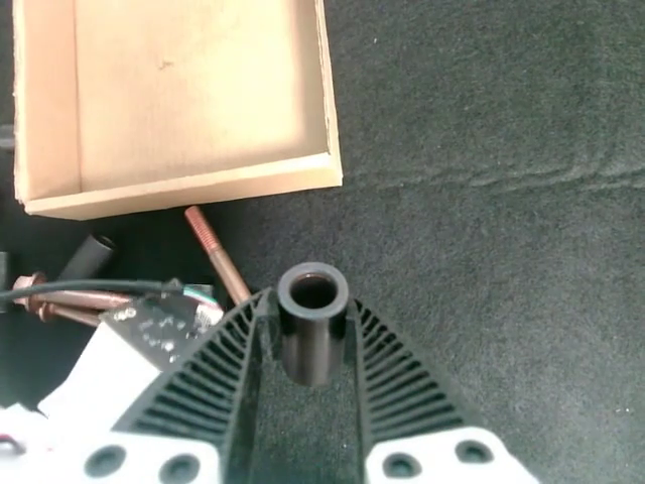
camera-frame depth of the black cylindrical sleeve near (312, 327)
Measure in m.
Around 0.119m.
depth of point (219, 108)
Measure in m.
Around 0.254m.
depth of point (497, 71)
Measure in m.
Around 0.238m.
